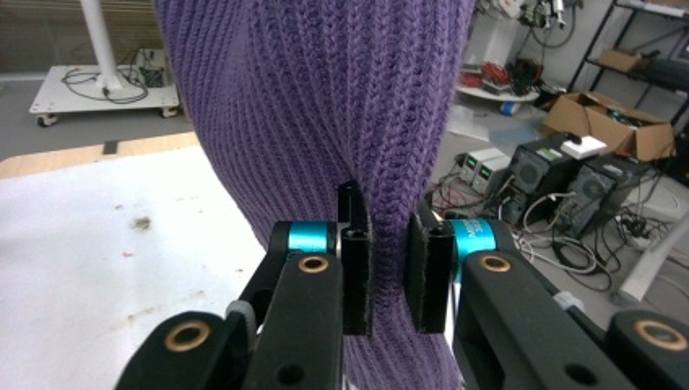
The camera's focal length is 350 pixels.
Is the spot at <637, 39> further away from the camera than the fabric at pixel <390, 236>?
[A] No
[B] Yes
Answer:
B
